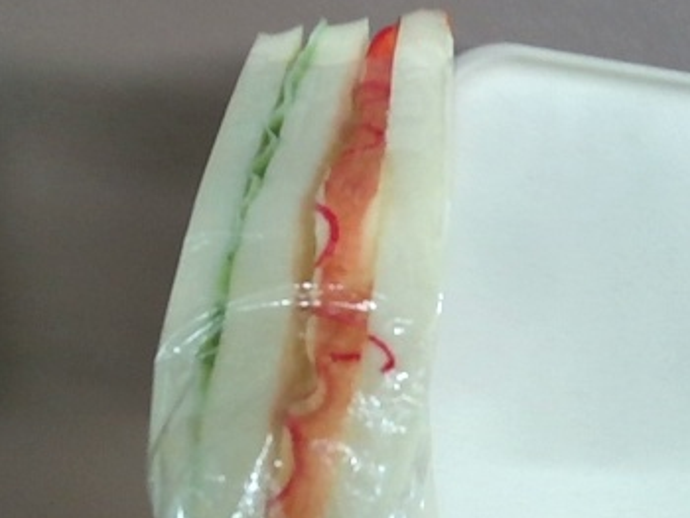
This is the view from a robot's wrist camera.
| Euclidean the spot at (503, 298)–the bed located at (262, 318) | Not visible |
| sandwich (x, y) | (316, 363) |
